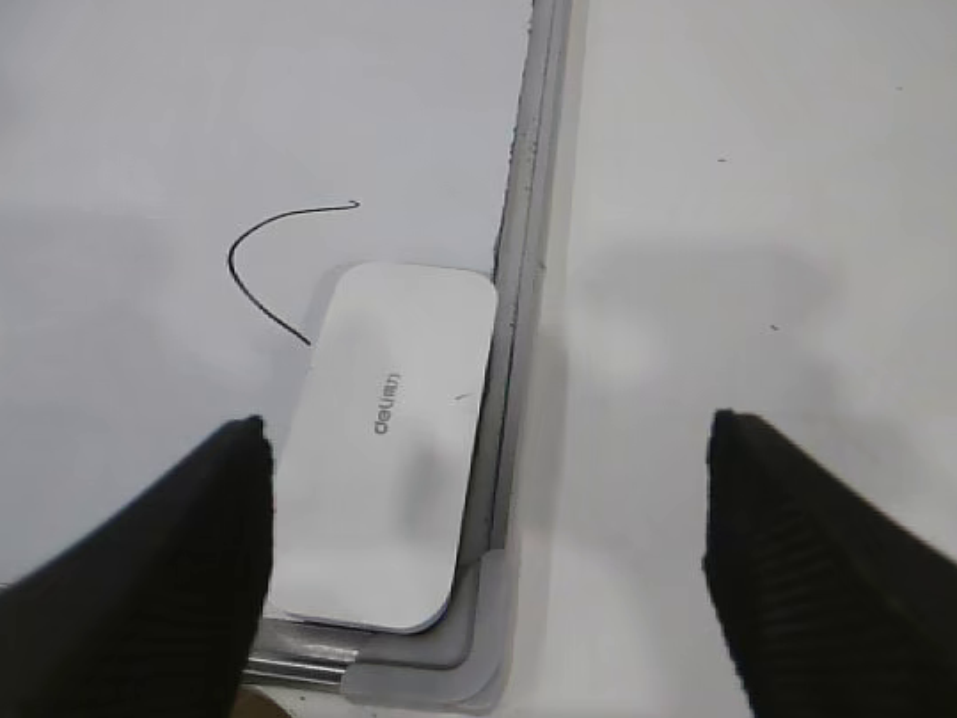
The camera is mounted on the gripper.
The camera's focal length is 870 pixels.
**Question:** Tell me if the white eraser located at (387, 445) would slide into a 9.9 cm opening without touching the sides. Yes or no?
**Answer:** yes

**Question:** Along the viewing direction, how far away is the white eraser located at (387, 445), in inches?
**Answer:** It's roughly 11.4 in from the lens.

